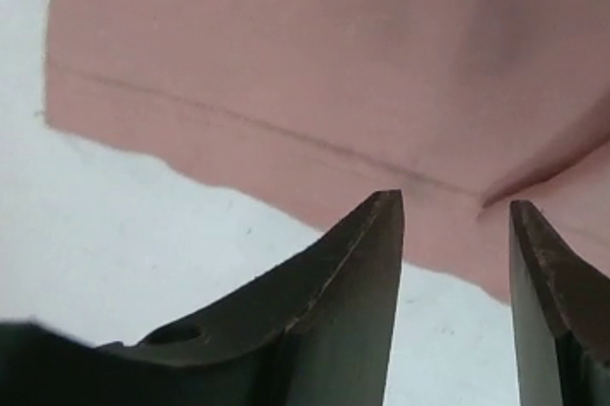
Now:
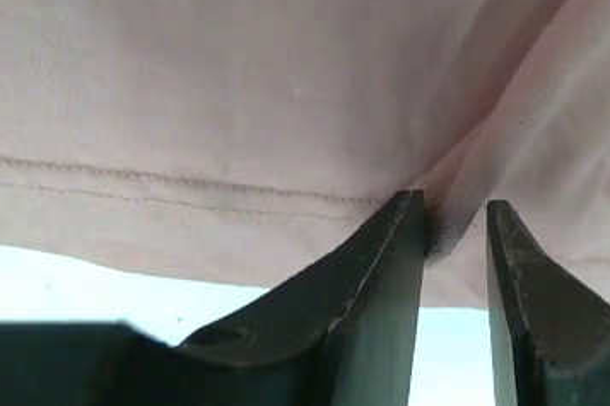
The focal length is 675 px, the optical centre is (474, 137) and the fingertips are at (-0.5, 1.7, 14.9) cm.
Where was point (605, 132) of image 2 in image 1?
out of view
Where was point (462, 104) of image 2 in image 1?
[585, 144]
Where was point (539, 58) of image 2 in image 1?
out of view
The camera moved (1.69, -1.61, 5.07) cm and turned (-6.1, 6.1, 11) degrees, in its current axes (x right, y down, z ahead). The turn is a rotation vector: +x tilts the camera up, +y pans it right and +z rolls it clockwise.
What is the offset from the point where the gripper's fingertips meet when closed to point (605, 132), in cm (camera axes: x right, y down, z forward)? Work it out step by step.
In image 1: out of view, so can't triangulate
Estimated depth ≈ 14.6 cm
Right of the camera = (x - centre x) · depth / focal length = (605 - 474) · 14.6 / 675 = 2.8 cm
Down from the camera = (y - centre y) · depth / focal length = (132 - 137) · 14.6 / 675 = -0.1 cm
Offset = (right, down, depth) - fingertips = (2.8, -0.1, 14.6) - (-0.5, 1.7, 14.9) = (3.3, -1.8, -0.3) cm
Between the fingers? maybe
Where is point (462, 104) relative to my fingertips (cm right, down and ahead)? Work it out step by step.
In image 1: (585, 144)
Lens distortion: small
With the camera's turn undone = (585, 144) rotated by (6.1, -6.1, -11) degrees = (505, 58)
Parallax in y = 58 - 104 = -46 px
Pixels from centre = 58 - 137 = -79 px
Depth = (focal length · move down - pixels from centre · move ahead) / parallax = (675 · (-1.61) - (-79) · 5.07) / (-46) = (-1086.75 - (-400.53)) / (-46) = -686.22 / (-46) = 14.9 cm
Right of the camera = (x - centre x) · depth / focal length = (462 - 474) · 14.9 / 675 = -0.3 cm
Down from the camera = (y - centre y) · depth / focal length = (104 - 137) · 14.9 / 675 = -0.7 cm
Offset = (right, down, depth) - fingertips = (-0.3, -0.7, 14.9) - (-0.5, 1.7, 14.9) = (0.2, -2.4, 0.0) cm
Between the fingers? no
